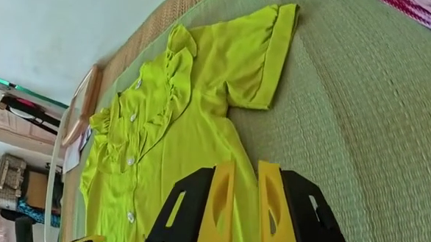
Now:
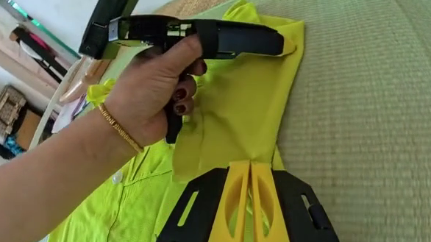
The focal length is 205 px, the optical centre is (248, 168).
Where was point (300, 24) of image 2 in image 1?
[217, 27]
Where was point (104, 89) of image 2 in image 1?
[102, 115]
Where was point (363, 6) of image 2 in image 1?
out of view
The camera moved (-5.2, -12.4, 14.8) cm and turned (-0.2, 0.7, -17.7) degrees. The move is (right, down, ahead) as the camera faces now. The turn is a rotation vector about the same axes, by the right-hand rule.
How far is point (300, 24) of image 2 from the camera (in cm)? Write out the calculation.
In image 1: (217, 27)
Lens distortion: too large to triangulate
Depth by eye ~ 25.0 cm
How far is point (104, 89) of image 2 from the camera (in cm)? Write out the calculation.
In image 1: (102, 115)
Lens distortion: too large to triangulate
Depth by eye ~ 45.3 cm
